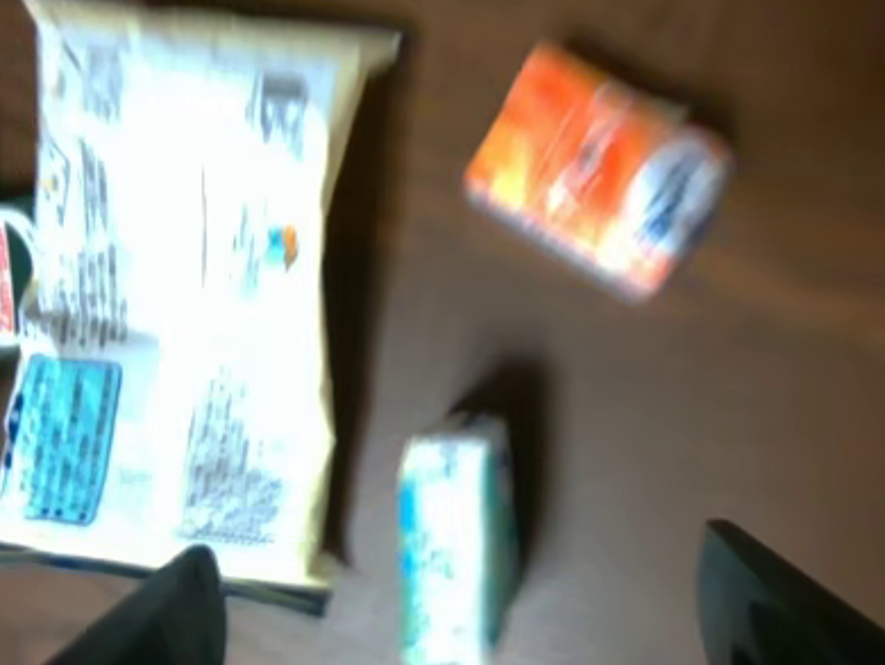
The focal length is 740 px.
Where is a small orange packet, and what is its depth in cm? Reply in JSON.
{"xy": [597, 173], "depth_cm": 22.2}
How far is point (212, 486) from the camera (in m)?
0.262
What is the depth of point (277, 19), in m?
0.284
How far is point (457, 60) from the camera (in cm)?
26.6
